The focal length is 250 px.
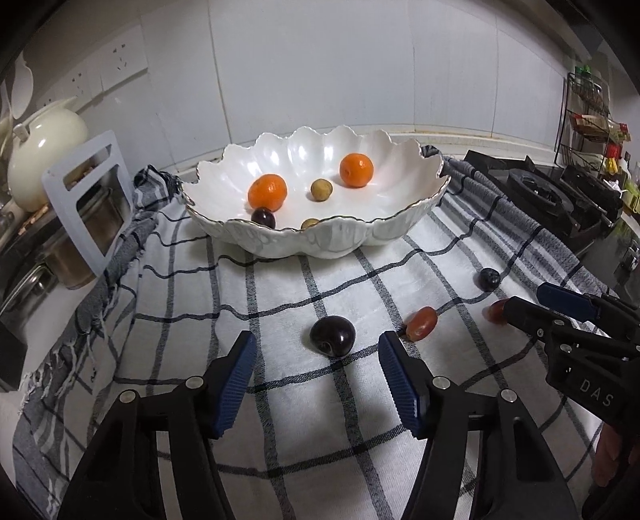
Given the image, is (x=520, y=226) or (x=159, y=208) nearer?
(x=520, y=226)

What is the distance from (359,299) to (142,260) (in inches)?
9.55

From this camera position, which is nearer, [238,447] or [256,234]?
[238,447]

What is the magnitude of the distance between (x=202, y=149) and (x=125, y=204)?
15.5 cm

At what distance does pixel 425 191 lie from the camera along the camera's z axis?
0.745ft

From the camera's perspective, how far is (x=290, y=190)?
308mm

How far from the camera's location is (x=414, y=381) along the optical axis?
7.5 cm

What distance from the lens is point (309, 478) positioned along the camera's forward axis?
0.333 feet

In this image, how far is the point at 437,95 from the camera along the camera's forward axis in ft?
1.14

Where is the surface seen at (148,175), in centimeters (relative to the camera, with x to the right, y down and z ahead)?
(-25.7, -14.8, 29.0)

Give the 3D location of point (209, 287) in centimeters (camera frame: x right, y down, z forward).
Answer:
(-9.9, 1.5, 21.1)

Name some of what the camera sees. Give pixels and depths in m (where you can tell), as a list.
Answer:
- white scalloped bowl [400, 224]: 0.170 m
- red grape tomato [421, 323]: 0.156 m
- dark plum [332, 336]: 0.147 m
- checked cloth [280, 400]: 0.138 m
- cream teapot [44, 152]
- small tan fruit [321, 190]: 0.274 m

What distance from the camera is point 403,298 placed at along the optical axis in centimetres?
18.7

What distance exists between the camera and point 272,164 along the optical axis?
1.080ft

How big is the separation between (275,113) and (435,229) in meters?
0.30

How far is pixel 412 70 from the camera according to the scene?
0.31 meters

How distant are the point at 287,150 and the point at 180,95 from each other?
7.91 inches

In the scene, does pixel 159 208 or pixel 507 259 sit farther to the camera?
pixel 159 208
